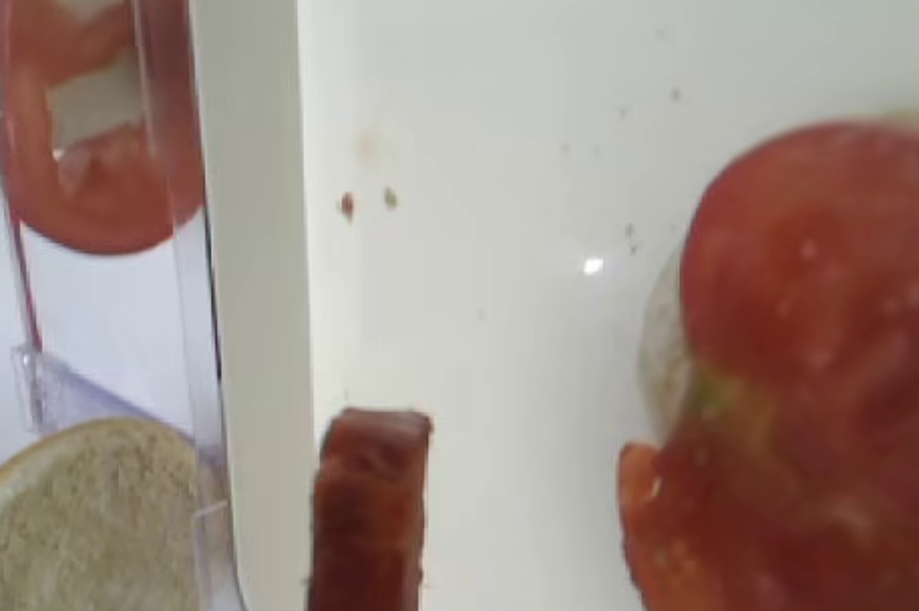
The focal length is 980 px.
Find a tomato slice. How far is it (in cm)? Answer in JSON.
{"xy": [837, 258], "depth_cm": 12.9}
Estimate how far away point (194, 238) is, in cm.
24.4
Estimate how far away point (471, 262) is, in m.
0.210
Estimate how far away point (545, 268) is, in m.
0.196
